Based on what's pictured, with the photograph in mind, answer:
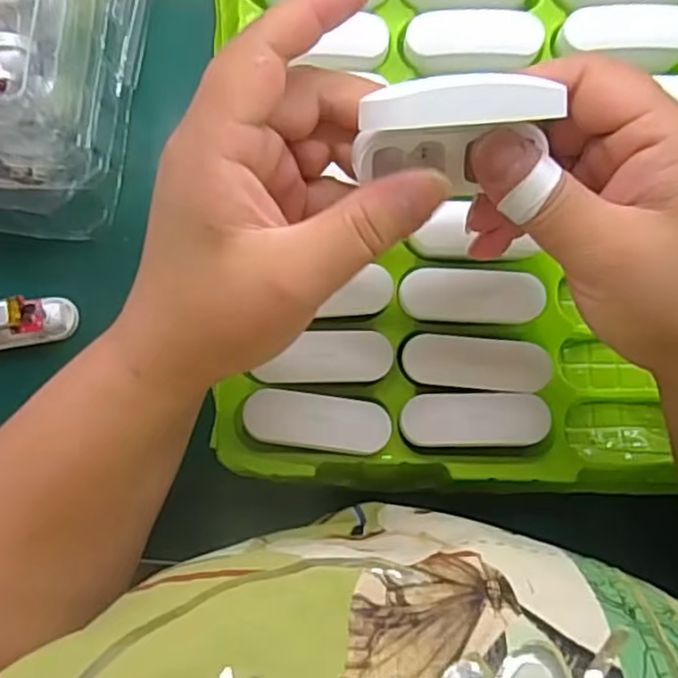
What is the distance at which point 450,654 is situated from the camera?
216mm

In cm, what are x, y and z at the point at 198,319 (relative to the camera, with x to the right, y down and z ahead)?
(-4.6, -0.6, 22.3)

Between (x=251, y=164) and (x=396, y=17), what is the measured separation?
171mm

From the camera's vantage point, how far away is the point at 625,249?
215 millimetres

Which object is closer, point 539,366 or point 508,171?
point 508,171

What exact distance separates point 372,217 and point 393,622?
131 mm

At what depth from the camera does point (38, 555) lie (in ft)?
0.85

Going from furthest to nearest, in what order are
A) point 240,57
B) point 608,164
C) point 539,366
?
point 539,366 > point 608,164 > point 240,57

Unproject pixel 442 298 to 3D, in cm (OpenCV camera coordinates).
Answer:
(4.7, -1.9, 31.5)

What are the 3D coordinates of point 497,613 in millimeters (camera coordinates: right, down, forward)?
(50, 87, 222)

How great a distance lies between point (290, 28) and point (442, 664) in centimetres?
20.3

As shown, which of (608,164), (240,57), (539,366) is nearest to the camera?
(240,57)

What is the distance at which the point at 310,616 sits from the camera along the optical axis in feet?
0.73

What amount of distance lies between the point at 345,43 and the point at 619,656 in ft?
0.90

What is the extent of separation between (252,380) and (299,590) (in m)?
0.11

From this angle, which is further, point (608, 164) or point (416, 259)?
point (416, 259)

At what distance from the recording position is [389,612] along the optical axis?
0.754 ft

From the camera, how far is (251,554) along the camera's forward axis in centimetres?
25.7

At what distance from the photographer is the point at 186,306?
0.729 ft

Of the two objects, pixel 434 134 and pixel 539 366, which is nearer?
pixel 434 134

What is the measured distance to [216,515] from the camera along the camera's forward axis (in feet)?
1.18

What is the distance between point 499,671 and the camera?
0.21m

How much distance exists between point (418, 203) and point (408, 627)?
0.447 feet
